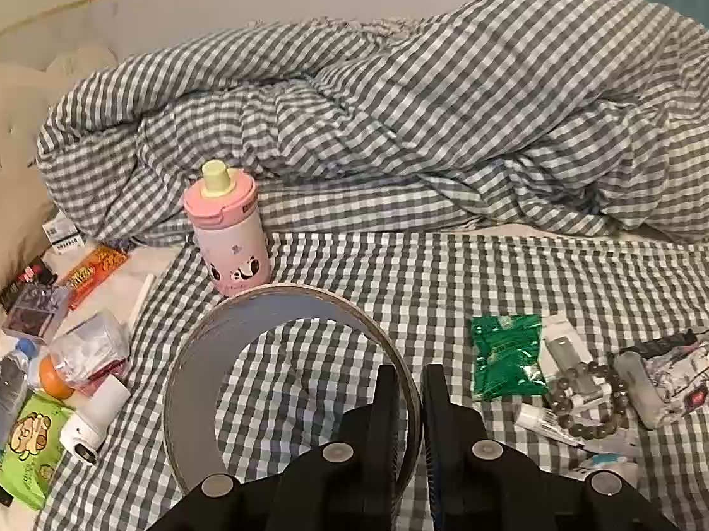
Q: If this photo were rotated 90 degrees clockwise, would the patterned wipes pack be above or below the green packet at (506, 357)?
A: below
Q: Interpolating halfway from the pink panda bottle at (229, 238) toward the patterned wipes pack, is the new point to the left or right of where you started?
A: right
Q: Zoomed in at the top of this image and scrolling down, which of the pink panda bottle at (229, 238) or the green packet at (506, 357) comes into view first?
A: the pink panda bottle
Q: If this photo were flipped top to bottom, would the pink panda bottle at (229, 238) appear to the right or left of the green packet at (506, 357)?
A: left
